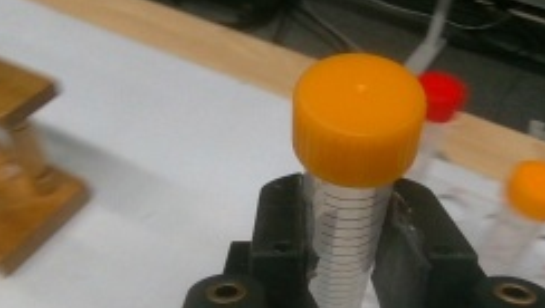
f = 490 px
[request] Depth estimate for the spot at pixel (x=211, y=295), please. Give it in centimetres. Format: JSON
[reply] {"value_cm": 6.9}
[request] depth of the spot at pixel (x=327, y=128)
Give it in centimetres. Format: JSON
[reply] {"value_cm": 5.8}
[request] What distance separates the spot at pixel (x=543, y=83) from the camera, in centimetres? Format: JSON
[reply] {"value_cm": 159.6}
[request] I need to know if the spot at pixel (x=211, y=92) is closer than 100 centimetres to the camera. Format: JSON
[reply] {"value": true}
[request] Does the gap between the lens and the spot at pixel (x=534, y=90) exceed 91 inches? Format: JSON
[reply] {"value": false}
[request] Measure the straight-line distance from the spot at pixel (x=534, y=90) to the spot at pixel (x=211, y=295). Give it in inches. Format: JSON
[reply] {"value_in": 68.6}
